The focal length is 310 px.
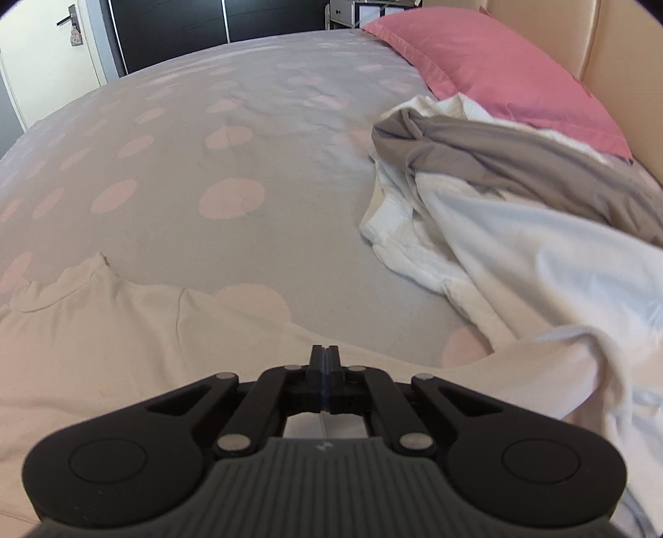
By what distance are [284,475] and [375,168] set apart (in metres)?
0.33

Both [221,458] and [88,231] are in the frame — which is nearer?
[221,458]

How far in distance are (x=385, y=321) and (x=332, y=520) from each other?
18.7cm

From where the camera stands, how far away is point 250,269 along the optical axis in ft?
0.82

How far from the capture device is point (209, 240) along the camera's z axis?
0.27m

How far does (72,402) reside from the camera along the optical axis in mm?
174

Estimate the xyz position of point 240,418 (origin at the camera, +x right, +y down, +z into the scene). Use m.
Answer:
(-0.020, 0.032, 0.066)

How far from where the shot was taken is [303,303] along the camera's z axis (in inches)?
9.06

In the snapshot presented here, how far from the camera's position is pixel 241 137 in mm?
389

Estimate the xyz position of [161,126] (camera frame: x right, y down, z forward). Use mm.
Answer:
(-292, -276, 448)

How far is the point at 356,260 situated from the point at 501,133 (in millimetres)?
172

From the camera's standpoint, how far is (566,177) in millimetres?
178

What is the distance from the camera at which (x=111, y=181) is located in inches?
13.88

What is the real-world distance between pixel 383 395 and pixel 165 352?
0.613 ft

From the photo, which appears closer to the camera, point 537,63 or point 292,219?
point 292,219

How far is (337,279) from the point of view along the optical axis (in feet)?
0.80

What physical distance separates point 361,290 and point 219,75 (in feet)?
2.31

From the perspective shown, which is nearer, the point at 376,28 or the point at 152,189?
the point at 152,189

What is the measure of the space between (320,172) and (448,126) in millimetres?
149

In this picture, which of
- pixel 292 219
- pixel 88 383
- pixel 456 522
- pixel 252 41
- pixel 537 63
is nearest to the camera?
pixel 456 522

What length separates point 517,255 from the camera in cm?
17.6

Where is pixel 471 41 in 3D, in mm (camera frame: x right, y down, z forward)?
(316, -520, 467)

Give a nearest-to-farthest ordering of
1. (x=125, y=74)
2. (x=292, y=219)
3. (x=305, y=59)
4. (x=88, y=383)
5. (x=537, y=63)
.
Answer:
(x=88, y=383)
(x=292, y=219)
(x=537, y=63)
(x=305, y=59)
(x=125, y=74)
